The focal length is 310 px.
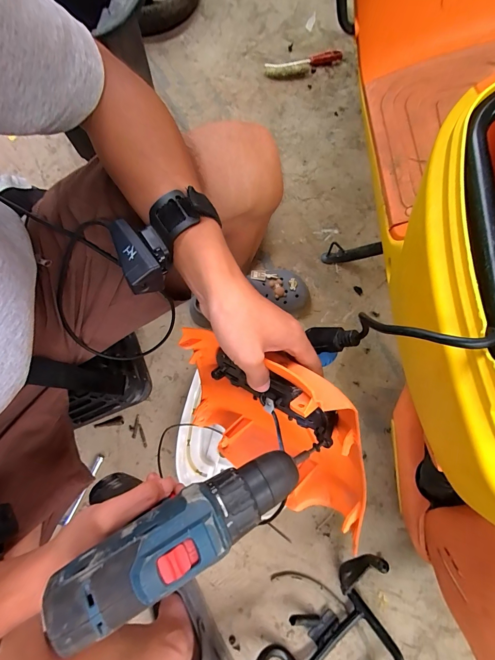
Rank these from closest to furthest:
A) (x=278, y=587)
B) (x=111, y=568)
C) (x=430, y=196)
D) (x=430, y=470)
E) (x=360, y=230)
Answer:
(x=111, y=568) → (x=430, y=196) → (x=430, y=470) → (x=278, y=587) → (x=360, y=230)

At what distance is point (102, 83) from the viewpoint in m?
0.264

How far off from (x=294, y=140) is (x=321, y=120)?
3.40 inches

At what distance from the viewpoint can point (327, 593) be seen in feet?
1.969

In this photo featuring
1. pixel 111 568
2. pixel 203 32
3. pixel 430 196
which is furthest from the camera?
pixel 203 32

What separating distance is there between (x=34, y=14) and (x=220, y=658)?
873mm

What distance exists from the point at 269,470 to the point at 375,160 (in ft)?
1.863

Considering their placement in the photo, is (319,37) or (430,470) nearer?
(430,470)

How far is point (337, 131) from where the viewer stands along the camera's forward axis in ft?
2.615

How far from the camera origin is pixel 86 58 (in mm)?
252

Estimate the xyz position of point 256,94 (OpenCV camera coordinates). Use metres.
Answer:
(0.025, -0.619, 0.822)

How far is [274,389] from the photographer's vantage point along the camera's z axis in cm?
31.3

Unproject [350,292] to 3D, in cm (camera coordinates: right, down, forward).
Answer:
(24.6, -9.0, 74.5)

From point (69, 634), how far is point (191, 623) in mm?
509

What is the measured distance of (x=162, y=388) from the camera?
699 mm

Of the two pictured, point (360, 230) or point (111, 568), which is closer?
point (111, 568)

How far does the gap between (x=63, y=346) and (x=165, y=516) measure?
291mm

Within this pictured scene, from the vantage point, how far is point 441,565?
15.53 inches

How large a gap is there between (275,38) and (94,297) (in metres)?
0.892

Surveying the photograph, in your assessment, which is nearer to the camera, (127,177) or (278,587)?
(127,177)

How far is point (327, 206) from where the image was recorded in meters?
0.776

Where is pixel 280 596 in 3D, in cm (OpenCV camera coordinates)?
(6.3, 51.3, 60.1)

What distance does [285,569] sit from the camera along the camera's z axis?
0.612m
